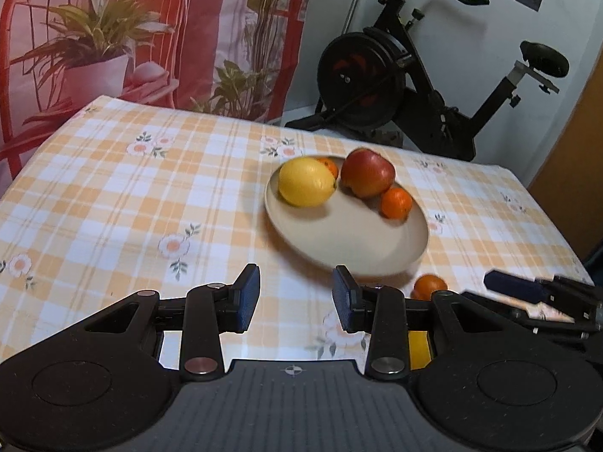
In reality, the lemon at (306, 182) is 62 mm wide.
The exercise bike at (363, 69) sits 1328 mm from the camera.
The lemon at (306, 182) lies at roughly 341 mm from the camera.
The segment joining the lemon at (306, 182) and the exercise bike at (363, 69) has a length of 1174 mm.
